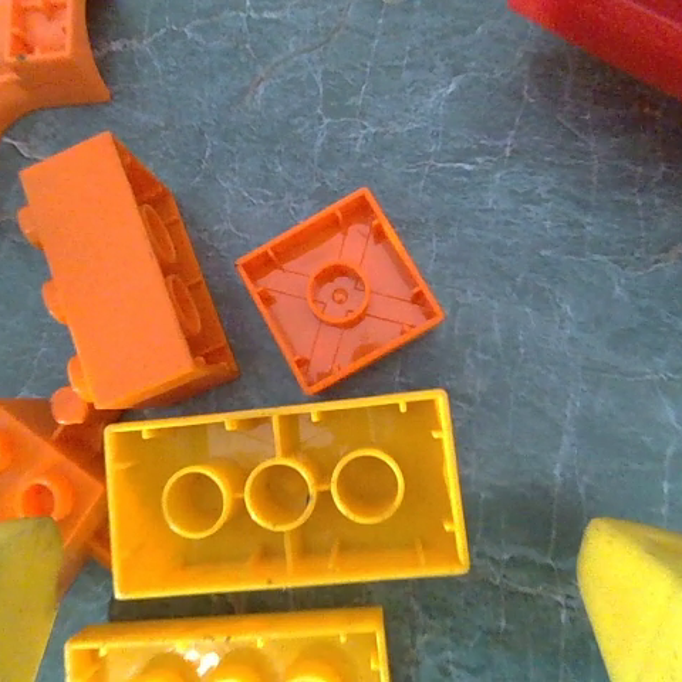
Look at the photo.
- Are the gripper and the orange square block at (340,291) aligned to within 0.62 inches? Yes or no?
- No.
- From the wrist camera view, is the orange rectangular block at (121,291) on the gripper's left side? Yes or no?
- Yes.
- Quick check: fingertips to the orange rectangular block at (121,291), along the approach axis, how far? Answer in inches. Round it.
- 1 inch.
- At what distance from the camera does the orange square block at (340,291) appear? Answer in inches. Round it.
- 5 inches.
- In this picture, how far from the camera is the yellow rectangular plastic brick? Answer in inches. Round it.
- 4 inches.
